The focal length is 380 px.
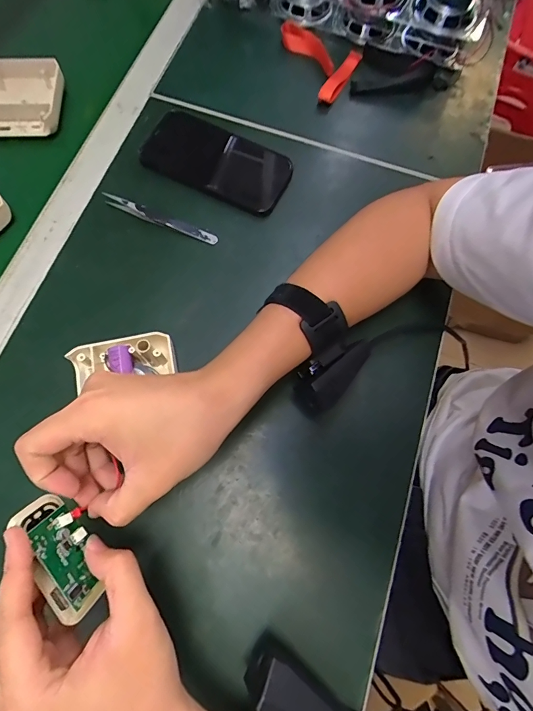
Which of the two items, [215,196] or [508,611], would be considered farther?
[215,196]

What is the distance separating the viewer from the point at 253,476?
338mm

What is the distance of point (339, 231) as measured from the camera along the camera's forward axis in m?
0.389

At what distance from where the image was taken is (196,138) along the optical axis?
1.399ft

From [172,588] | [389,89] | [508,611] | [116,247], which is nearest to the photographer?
[508,611]

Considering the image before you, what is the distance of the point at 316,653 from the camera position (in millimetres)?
296

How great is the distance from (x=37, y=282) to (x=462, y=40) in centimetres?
54.5

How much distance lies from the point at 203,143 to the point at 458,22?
329 millimetres

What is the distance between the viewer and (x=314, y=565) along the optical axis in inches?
12.65

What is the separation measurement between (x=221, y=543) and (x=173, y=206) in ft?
1.102

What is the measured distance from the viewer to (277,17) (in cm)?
49.2

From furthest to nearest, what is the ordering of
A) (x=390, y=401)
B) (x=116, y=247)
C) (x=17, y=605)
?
1. (x=116, y=247)
2. (x=390, y=401)
3. (x=17, y=605)

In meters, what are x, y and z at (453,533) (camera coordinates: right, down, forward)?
(0.175, 0.167, 0.354)

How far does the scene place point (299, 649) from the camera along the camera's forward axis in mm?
297

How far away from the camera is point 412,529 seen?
0.421 meters

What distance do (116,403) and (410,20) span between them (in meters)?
0.562

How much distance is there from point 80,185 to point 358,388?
0.361m

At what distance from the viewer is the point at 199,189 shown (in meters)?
0.418

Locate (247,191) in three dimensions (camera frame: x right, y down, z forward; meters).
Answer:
(-0.021, -0.180, 0.413)

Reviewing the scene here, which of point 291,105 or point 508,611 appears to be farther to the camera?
point 291,105

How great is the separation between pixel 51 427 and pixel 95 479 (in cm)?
6.4

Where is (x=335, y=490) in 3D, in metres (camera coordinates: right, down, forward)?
(0.063, 0.124, 0.345)
